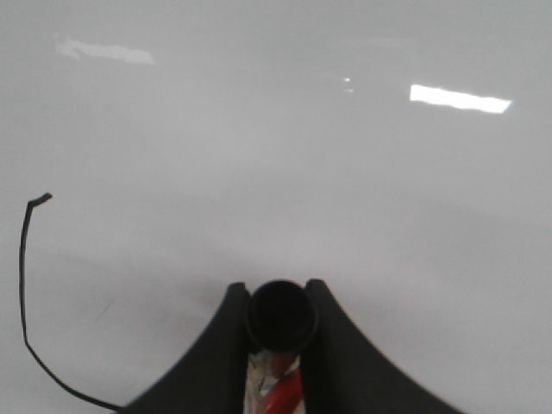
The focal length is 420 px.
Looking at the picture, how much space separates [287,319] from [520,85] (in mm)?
138

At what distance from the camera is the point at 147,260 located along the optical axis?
19.8cm

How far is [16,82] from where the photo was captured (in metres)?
0.197

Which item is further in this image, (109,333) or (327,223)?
(109,333)

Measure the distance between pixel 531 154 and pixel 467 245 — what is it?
0.045m

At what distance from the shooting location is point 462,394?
185 mm

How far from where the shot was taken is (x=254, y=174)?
192 mm

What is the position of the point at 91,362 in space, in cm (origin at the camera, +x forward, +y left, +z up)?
(21.8, 9.6, -8.4)

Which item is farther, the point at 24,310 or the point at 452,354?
the point at 24,310

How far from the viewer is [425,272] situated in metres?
0.185

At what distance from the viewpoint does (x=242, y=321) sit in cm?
9.1

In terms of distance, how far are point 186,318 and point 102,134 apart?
0.095 m

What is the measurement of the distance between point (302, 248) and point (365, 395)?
12.6cm

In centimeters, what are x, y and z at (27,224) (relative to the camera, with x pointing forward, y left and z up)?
(20.4, 12.0, -1.3)

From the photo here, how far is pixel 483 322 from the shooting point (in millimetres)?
181

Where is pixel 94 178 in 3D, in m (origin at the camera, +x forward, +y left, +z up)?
(0.199, 0.086, 0.009)

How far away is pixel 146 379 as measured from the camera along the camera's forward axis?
0.216 m

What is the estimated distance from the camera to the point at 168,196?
0.196 m

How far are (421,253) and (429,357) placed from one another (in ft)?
0.147

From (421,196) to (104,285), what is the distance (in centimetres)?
15.3
